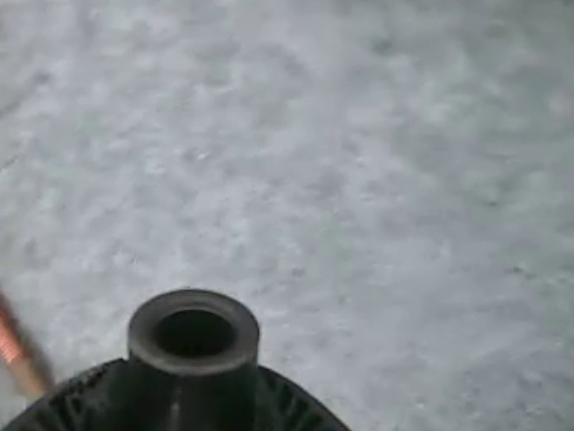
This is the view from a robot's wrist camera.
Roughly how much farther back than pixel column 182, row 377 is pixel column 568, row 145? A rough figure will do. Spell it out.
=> one hundred forty-one millimetres
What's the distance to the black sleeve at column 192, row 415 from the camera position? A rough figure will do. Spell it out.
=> one hundred ten millimetres
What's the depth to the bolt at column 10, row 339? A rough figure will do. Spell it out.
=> two hundred sixty-two millimetres
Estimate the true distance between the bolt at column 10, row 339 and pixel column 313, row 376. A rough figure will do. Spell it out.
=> one hundred eight millimetres
